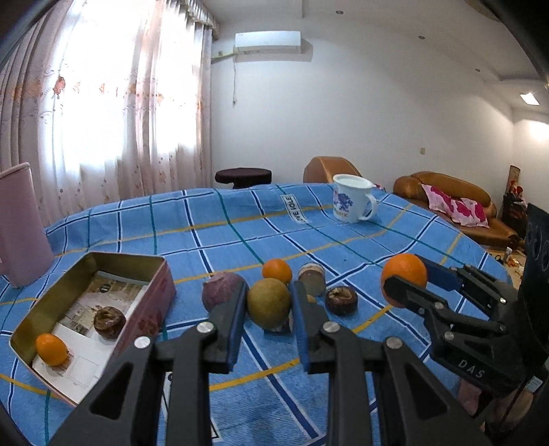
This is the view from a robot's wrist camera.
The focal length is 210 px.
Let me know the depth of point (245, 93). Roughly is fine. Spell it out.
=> two hundred thirteen centimetres
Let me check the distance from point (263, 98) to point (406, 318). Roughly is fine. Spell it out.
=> two hundred sixty-three centimetres
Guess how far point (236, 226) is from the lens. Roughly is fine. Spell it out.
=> forty-two centimetres
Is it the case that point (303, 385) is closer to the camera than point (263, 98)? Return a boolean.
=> true
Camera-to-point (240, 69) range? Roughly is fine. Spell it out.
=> one hundred ninety-nine centimetres
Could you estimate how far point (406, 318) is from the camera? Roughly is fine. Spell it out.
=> nineteen centimetres
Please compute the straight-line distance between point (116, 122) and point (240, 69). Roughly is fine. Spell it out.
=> one hundred eighty-one centimetres
